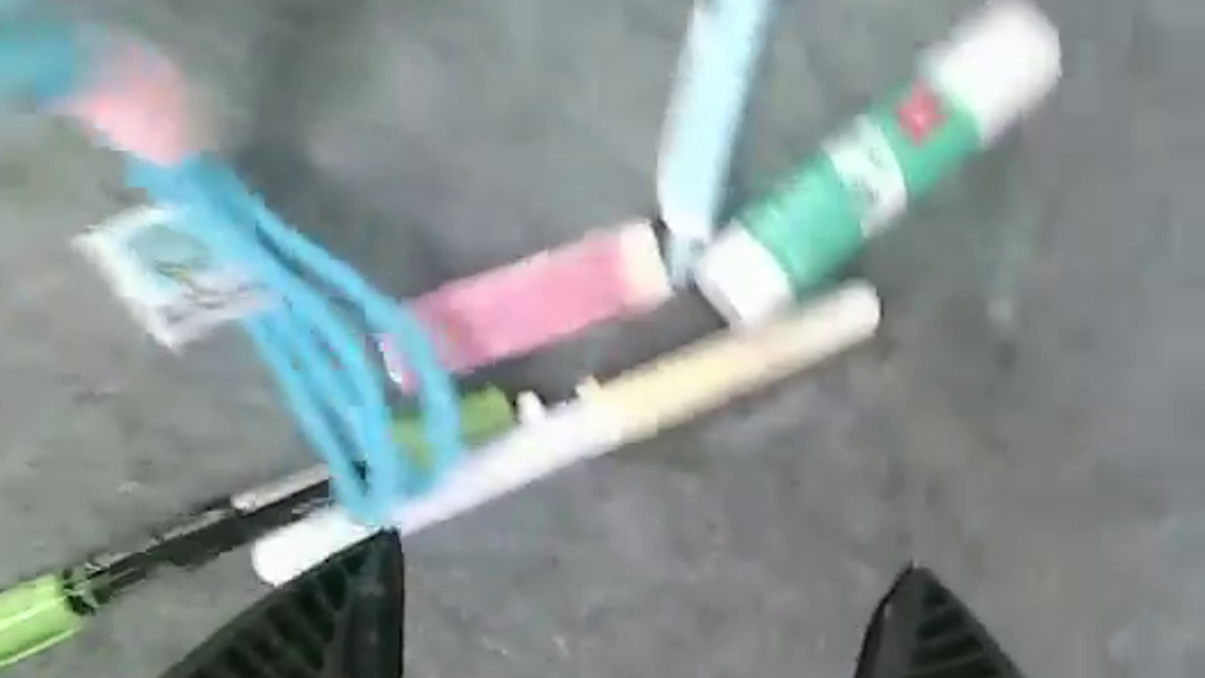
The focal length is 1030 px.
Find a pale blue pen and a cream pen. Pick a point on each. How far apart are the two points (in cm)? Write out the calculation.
Pale blue pen: pixel (726, 65), depth ≈ 21.5 cm
Cream pen: pixel (660, 393), depth ≈ 21.9 cm
Offset across the image ≈ 7.0 cm
Depth offset = 21.9 - 21.5 = 0.4 cm
Distance = √(offset across the image² + depth offset²) = √(7.0² + 0.4²) = 7.0 cm
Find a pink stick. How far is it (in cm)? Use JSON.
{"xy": [532, 300], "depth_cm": 21.0}
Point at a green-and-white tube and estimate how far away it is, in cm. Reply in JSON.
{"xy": [863, 156], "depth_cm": 21.2}
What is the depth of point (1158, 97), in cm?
22.2
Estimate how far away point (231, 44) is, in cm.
20.9
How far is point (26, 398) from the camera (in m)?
0.217
